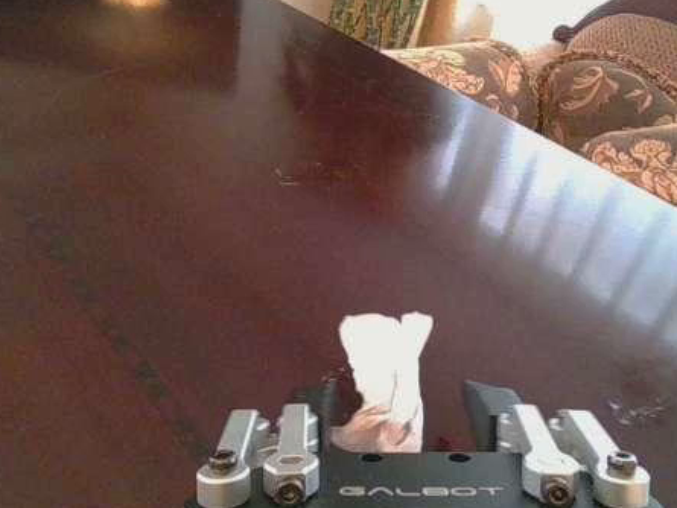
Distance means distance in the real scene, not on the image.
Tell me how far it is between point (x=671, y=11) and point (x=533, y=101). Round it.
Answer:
Close to 0.4 m.
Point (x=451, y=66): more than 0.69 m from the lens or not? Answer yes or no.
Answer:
yes
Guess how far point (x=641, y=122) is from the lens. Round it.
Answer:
Approximately 1.3 m.
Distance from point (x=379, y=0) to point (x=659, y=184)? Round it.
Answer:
I get 1.2 m.
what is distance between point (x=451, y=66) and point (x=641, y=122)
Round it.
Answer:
0.5 m or so.
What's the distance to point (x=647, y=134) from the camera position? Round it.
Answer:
Looks like 1.3 m.
